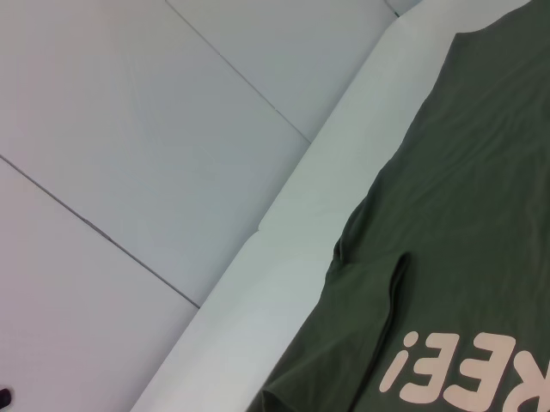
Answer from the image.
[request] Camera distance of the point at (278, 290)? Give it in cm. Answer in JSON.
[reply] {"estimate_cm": 66.0}
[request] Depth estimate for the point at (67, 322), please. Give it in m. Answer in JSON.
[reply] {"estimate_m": 0.776}
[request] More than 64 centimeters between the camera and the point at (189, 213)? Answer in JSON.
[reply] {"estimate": true}
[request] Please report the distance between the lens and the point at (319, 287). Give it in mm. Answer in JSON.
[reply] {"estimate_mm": 579}
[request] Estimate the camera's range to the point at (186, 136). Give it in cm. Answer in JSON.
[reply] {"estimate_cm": 89.6}
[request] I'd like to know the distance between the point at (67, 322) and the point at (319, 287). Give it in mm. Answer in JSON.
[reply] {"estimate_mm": 416}
